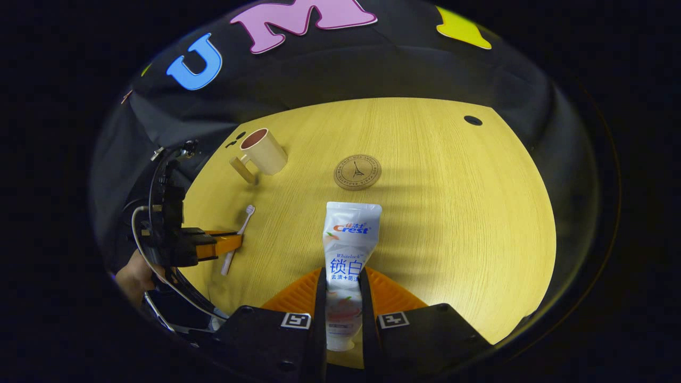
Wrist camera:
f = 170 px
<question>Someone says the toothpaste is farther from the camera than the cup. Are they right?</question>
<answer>No</answer>
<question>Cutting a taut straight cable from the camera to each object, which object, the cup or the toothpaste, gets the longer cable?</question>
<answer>The cup</answer>
